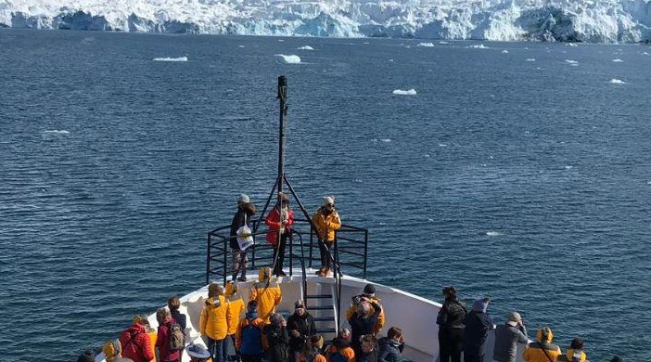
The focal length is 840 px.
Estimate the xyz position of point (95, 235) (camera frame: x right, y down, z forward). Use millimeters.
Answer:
(-10218, 2415, 37421)

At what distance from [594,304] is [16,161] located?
3551 cm

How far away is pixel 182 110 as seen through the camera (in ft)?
255

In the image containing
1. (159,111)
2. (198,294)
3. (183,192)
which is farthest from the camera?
(159,111)

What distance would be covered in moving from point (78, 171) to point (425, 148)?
25620mm

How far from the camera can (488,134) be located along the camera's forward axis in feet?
230

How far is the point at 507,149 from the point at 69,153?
31.4 m

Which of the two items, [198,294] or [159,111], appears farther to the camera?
[159,111]

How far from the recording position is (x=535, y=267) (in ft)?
118

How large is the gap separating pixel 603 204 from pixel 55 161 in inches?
1280

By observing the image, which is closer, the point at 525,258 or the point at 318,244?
the point at 318,244

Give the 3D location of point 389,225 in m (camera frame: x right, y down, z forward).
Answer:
(3.11, 2.15, 41.47)

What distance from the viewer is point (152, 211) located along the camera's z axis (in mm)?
41747

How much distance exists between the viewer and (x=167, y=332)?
14.6 m

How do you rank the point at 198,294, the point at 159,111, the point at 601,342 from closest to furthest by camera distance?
the point at 198,294 → the point at 601,342 → the point at 159,111

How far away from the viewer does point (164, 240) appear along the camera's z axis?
37.3 m

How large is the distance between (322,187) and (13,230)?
17.8m

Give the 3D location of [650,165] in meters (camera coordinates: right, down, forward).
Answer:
(22.13, -1.05, 57.99)

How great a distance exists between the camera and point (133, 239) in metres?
37.3

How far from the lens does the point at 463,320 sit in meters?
15.3

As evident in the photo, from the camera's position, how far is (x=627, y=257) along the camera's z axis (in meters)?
37.5

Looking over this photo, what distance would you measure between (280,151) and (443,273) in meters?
19.3

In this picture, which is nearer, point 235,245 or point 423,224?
point 235,245
